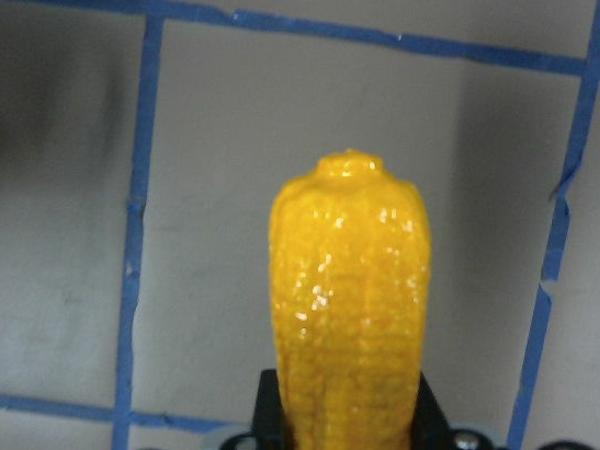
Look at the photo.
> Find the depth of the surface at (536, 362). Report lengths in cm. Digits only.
29.7
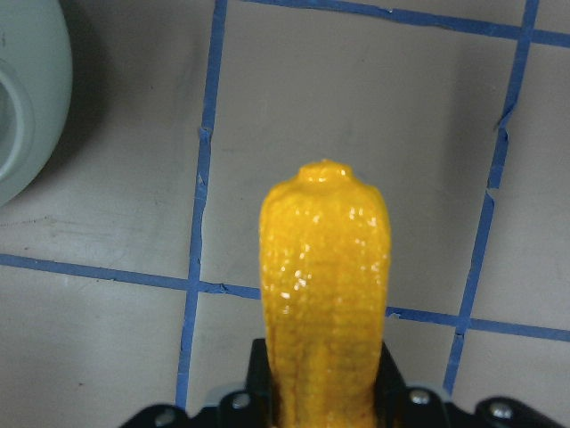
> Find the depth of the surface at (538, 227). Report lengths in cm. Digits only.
34.1
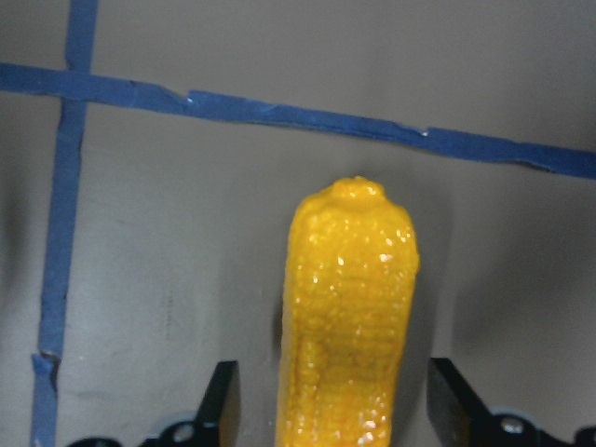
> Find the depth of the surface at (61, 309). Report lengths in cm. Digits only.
16.8
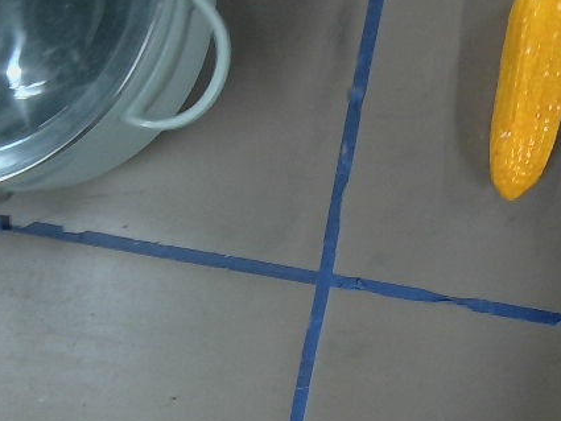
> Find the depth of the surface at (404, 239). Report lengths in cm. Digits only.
43.0
